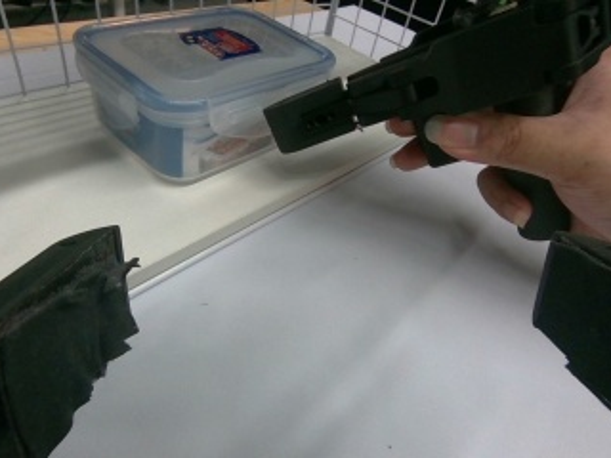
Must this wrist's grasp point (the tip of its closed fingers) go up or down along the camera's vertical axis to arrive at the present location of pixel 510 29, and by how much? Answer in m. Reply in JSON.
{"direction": "up", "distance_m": 0.079}

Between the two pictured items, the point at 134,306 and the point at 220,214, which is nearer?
the point at 134,306

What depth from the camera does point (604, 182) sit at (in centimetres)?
16.5

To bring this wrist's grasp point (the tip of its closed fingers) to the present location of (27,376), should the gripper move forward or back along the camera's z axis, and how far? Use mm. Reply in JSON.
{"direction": "back", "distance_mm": 55}

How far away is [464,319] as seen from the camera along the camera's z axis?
206 millimetres

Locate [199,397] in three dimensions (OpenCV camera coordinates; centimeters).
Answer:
(-4.0, 6.3, 15.3)

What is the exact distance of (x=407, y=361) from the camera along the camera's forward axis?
18.3 cm

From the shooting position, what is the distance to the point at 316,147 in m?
0.265

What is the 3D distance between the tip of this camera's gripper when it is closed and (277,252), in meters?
0.102

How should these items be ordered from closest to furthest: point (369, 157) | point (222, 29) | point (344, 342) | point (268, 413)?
1. point (268, 413)
2. point (344, 342)
3. point (222, 29)
4. point (369, 157)

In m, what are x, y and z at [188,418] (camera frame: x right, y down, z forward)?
(-0.042, 0.068, 0.147)

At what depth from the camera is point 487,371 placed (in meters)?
0.187

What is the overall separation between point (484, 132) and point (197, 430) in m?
0.158

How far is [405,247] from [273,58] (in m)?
0.127

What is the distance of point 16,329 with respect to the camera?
0.057 meters

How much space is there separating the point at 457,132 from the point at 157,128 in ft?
0.429

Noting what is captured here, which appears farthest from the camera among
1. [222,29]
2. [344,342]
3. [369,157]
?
[369,157]

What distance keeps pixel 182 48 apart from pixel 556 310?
20.1 cm

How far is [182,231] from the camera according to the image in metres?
0.192

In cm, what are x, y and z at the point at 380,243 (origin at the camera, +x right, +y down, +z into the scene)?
(4.2, 0.8, 23.4)

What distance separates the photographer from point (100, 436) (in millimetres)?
137

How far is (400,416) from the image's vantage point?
0.164m

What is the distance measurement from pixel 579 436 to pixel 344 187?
0.169m

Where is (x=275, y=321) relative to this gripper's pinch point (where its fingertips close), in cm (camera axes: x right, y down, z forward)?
(-1.9, 3.4, 7.0)

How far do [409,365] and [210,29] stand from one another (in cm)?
20.5

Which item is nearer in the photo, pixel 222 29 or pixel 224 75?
pixel 224 75

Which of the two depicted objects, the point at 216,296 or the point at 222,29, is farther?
the point at 222,29
